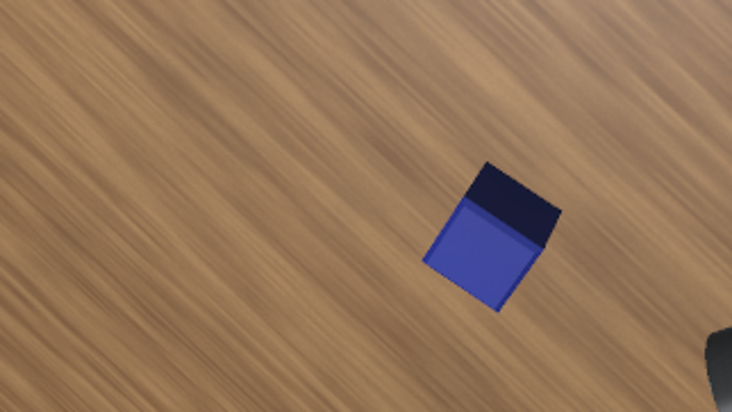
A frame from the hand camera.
Q1. quick check: the block left or right of the tool tip
A1. Right

Q2. I need the approach-axis distance from the fingertips to the block.
A2. 9.5 centimeters

